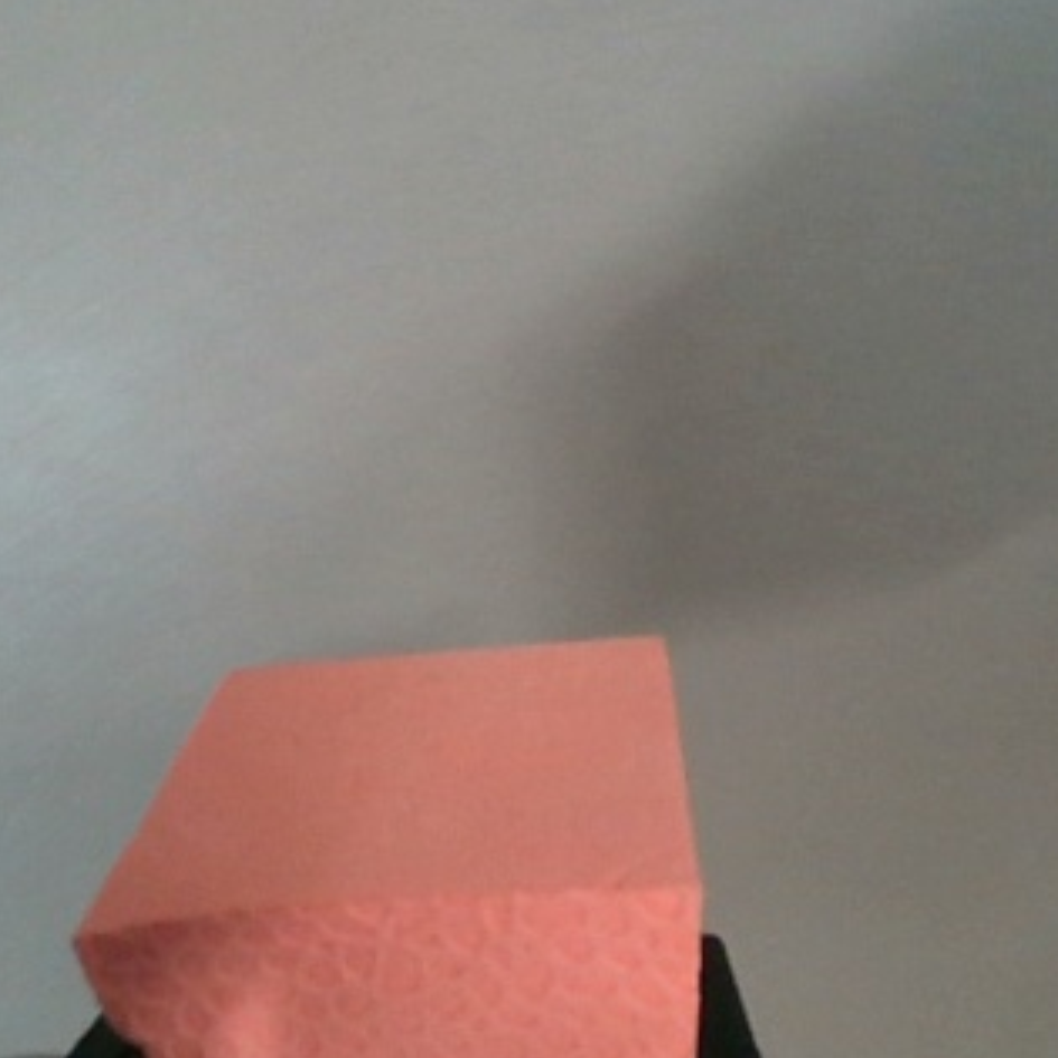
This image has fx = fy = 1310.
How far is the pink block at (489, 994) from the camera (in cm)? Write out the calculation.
True size ≈ 5.7 cm
Endpoints: (114, 1023), (697, 979)
Size in the image = √((697 − 114)² + (1023 − 979)²) = 585 px
Distance = focal length × true size ÷ size in the image = 1310 × 5.7 ÷ 585 = 12.8 cm
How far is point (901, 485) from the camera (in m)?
0.273
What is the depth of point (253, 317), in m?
0.260
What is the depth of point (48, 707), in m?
0.285
